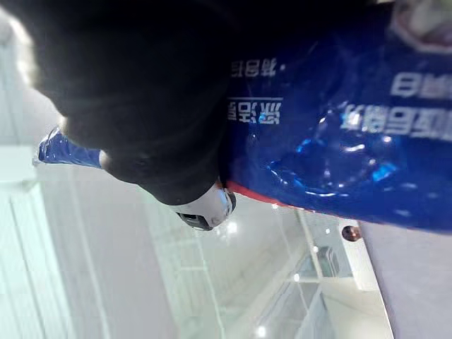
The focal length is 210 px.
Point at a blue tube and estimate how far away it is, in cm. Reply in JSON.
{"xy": [338, 142], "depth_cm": 5.6}
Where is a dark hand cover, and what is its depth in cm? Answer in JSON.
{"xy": [142, 106], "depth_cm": 5.2}
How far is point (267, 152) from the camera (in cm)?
6.8
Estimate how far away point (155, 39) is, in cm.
4.6
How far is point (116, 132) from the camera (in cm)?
5.5
